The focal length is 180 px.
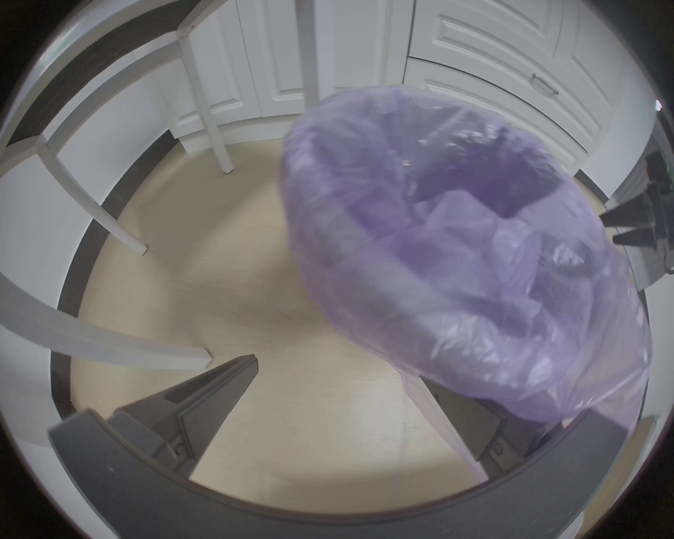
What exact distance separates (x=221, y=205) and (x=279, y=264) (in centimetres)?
24.6

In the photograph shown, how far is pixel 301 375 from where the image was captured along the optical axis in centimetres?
23.9

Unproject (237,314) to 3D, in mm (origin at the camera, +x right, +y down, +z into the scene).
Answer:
(-165, 73, 277)

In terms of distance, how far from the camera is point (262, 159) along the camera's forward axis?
0.463 meters

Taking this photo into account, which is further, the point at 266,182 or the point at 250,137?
the point at 250,137

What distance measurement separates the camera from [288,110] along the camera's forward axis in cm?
41.6

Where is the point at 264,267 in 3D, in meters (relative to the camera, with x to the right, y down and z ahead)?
(-0.129, -0.006, 0.313)

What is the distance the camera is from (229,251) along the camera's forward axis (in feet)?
1.083

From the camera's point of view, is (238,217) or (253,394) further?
(238,217)

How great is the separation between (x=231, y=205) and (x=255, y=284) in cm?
23.1

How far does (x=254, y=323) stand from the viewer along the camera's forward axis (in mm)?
272

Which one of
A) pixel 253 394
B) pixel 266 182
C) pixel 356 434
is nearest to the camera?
pixel 356 434

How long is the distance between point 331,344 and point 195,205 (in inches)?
19.16

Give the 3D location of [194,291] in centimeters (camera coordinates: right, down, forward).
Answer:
(-27.3, 4.1, 29.4)

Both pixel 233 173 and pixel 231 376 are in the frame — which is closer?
pixel 231 376

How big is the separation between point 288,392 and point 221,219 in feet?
1.250

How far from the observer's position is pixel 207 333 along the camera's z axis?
0.262 metres

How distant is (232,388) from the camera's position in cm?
6.9

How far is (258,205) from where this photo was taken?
38.0 centimetres

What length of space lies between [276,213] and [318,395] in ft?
1.130

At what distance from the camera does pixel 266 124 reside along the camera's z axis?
46.4cm

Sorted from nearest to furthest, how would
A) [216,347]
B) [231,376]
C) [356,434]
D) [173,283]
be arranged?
1. [231,376]
2. [356,434]
3. [216,347]
4. [173,283]

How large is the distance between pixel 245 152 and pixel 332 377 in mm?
662
